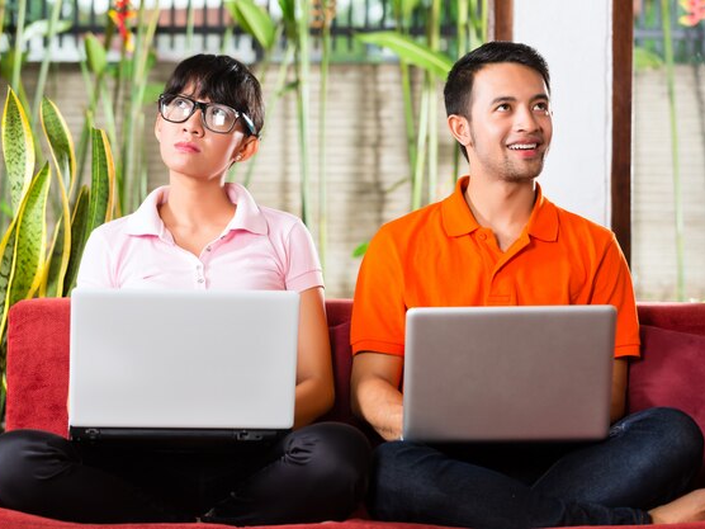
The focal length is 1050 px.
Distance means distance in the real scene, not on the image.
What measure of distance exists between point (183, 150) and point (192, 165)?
0.04m

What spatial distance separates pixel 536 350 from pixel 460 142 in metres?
0.73

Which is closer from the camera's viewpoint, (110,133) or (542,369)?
(542,369)

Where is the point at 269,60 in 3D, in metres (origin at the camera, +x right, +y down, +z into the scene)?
(-0.26, -0.64, 3.27)

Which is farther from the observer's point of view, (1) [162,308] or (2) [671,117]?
(2) [671,117]

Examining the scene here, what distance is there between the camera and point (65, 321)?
7.26 ft

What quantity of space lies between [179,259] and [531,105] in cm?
81

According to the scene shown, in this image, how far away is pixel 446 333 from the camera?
5.64 ft

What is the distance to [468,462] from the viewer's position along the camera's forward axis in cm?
194

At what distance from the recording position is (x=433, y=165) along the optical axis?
3.27 meters

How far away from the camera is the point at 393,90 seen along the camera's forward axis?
3.29 meters

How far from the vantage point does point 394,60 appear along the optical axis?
3283 mm

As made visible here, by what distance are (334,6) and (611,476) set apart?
1876 millimetres

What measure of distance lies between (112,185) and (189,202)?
0.64 metres

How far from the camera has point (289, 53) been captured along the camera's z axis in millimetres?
3265

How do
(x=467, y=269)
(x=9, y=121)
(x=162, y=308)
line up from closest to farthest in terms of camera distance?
(x=162, y=308)
(x=467, y=269)
(x=9, y=121)

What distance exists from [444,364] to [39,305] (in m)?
0.96

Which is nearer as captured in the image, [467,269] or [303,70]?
[467,269]

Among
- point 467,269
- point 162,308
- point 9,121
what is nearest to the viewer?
point 162,308

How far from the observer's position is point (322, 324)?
2.19 metres

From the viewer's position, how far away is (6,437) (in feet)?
5.90

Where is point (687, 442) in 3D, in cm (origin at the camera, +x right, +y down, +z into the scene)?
(61, 32, 191)

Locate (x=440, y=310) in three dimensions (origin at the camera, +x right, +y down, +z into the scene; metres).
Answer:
(0.14, 0.07, 1.71)
